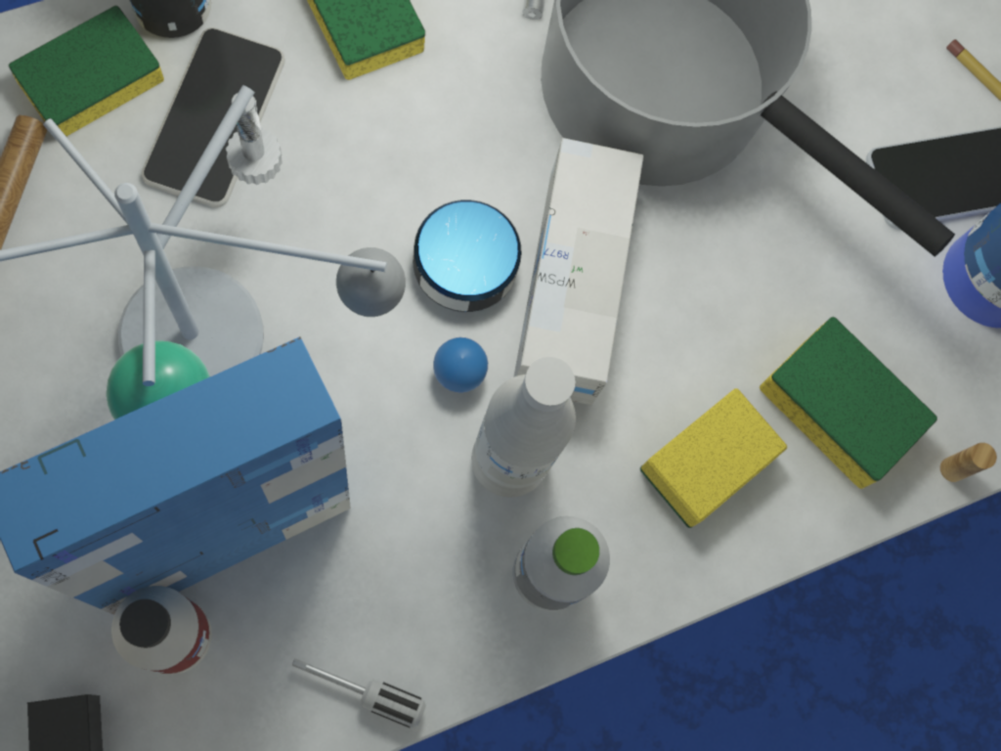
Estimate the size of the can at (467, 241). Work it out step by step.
True size ≈ 8.8 cm
Endpoints: (467, 199), (467, 311)
Size in the image = 311 − 199 = 112 px
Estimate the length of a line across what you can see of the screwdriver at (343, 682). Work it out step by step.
True size ≈ 10.0 cm
Endpoints: (294, 662), (422, 715)
Size in the image = √((422 − 294)² + (715 − 662)²) = 139 px
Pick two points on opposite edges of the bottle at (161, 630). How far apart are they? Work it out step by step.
True size ≈ 5.3 cm
Endpoints: (152, 670), (172, 589)
Size in the image = √((172 − 152)² + (670 − 589)²) = 83 px
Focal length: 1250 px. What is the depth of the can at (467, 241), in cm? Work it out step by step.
Depth = focal length × true size / size in the image = 1250 × 8.8 / 112 = 98.2 cm
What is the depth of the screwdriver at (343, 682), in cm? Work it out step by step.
Depth = focal length × true size / size in the image = 1250 × 10.0 / 139 = 89.9 cm
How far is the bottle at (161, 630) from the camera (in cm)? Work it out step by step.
Depth = focal length × true size / size in the image = 1250 × 5.3 / 83 = 79.8 cm
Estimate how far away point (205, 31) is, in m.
1.033
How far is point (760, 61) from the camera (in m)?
1.076
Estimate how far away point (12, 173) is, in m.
0.967
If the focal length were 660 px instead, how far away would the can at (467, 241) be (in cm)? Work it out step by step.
Depth = focal length × true size / size in the image = 660 × 8.8 / 112 = 51.9 cm
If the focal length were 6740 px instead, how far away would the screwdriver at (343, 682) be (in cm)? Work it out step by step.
Depth = focal length × true size / size in the image = 6740 × 10.0 / 139 = 484.9 cm
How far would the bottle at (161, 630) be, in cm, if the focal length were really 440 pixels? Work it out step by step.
Depth = focal length × true size / size in the image = 440 × 5.3 / 83 = 28.1 cm
